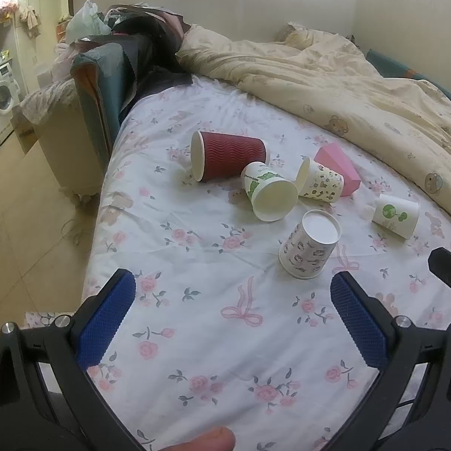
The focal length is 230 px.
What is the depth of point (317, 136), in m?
0.536
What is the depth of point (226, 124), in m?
0.530
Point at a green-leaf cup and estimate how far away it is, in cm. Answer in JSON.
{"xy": [268, 192], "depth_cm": 31.7}
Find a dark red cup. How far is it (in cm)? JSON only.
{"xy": [227, 155], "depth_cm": 36.3}
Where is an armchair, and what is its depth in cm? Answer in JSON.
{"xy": [96, 86], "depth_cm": 37.2}
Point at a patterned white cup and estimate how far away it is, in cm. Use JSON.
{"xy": [309, 245], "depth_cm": 25.0}
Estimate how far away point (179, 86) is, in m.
0.710
